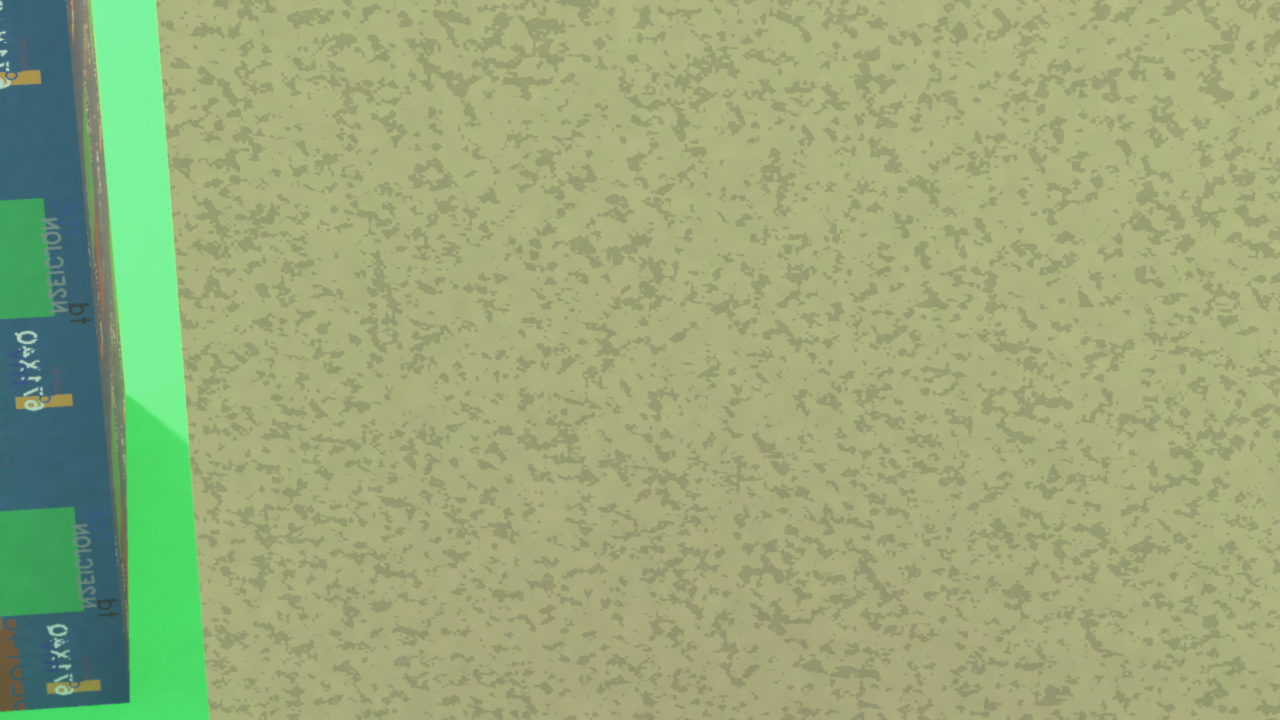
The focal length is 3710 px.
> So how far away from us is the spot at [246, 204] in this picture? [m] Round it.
0.41 m.
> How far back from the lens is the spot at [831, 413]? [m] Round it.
0.42 m.
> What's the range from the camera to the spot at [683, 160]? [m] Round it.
0.40 m.
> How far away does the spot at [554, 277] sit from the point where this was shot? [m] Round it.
0.41 m.
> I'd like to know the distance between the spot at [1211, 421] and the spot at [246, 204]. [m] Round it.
0.11 m.
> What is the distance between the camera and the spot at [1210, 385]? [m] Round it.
0.41 m.
